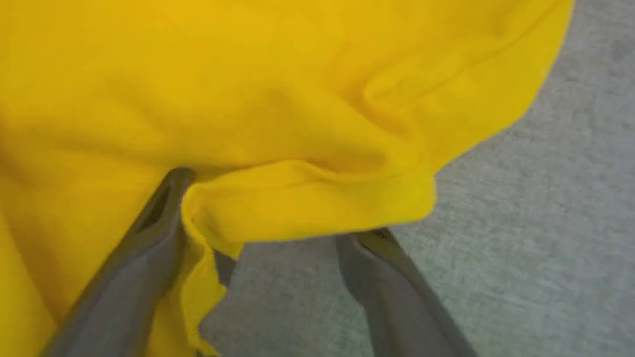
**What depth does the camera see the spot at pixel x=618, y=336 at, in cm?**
10.6 centimeters

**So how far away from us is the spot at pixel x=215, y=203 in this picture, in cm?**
8.8 centimeters

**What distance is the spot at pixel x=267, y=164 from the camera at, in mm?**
92 millimeters

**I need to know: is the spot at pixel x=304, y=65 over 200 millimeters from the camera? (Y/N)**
N

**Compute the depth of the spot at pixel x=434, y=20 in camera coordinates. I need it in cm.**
10.1 centimeters

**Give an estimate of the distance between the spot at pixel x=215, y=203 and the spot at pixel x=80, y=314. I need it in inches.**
1.4 inches

